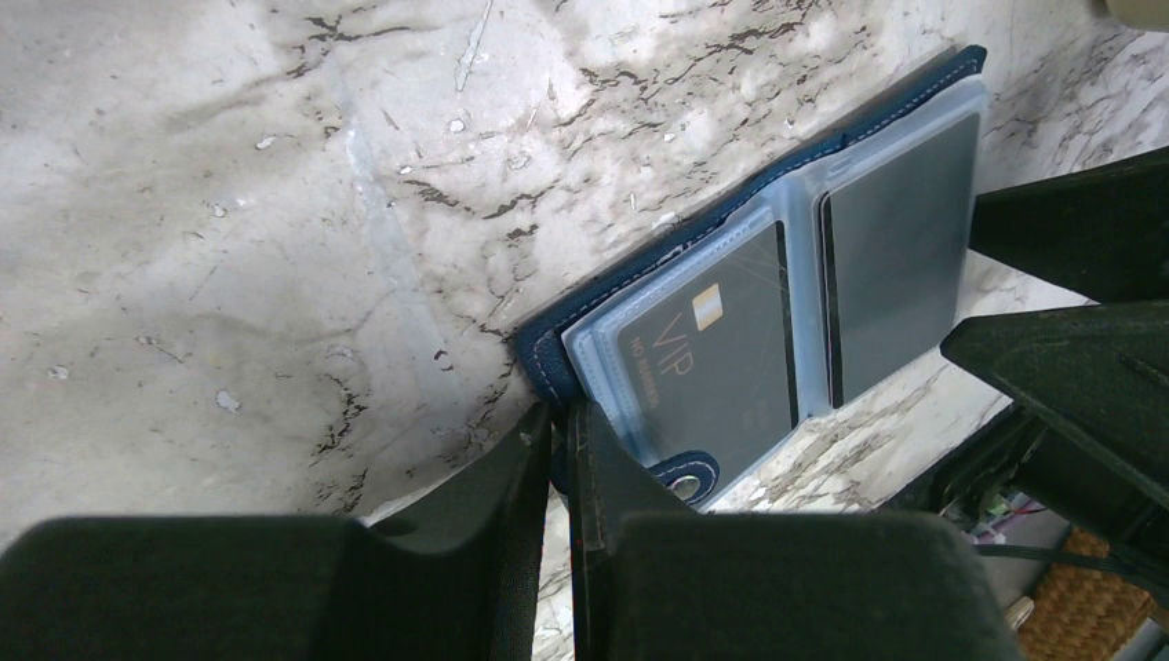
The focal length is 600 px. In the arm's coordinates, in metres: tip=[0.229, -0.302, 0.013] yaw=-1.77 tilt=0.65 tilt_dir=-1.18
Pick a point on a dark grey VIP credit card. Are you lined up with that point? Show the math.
Dark grey VIP credit card: pixel (707, 358)
Spot straight below the gripper: (553, 404)
Offset right in the picture ≈ 0.042 m
Offset up in the picture ≈ 0.004 m
Picture right, in the arm's axes = (cos(yaw), sin(yaw)) = (cos(-1.77), sin(-1.77)) = (-0.198, -0.980)
Picture up, in the arm's axes = (-sin(yaw), cos(yaw)) = (0.980, -0.198)
Move = offset right · picture right + offset up · picture up = 0.042 · (-0.198, -0.980) + 0.004 · (0.980, -0.198) = (-0.004, -0.042) m
New position = tip + move = (0.229, -0.302) + (-0.004, -0.042) = (0.225, -0.344) m
Length of the move = √((-0.004)² + (-0.042)²) = 0.042 m
Lined up (within 0.02 m)? 0.042 ≥ 0.02, so no
